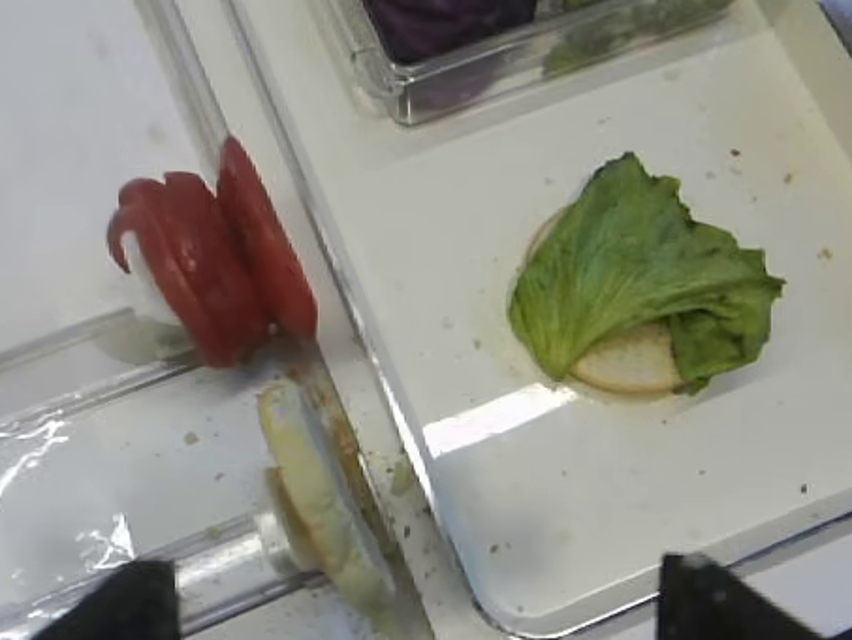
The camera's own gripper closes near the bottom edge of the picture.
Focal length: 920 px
* **required lateral move for the tray at (563, 490):** Right
* **end effector advance needed to reach the tray at (563, 490):** 23.7 cm
* **remaining stroke from the jaw tips to the green lettuce leaf at (625, 262):** 26.7 cm
